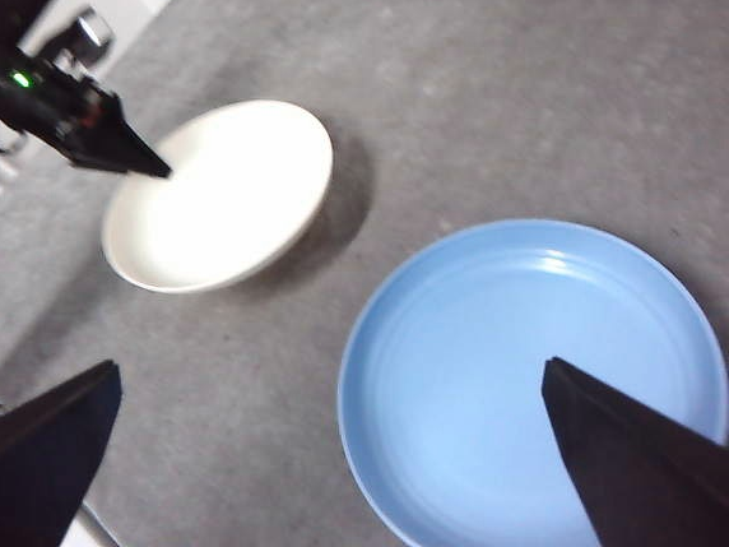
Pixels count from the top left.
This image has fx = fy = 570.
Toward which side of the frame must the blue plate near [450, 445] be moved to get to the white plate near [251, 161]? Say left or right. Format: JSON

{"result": "left"}

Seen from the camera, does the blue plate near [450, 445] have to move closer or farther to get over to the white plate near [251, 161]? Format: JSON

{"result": "farther"}

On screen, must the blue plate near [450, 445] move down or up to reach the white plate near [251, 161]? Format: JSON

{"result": "up"}

